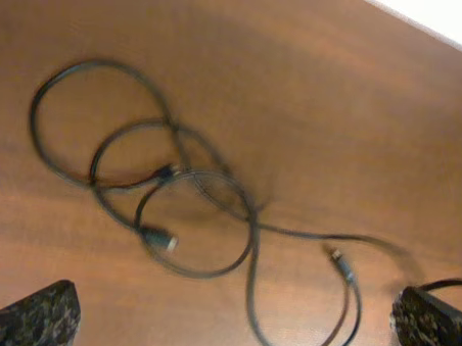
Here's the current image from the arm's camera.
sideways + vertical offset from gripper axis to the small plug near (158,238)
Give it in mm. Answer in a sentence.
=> Move the gripper 95 mm to the left and 144 mm down.
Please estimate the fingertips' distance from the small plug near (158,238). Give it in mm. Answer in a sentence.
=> Distance is 290 mm.
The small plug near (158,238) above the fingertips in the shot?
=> Yes.
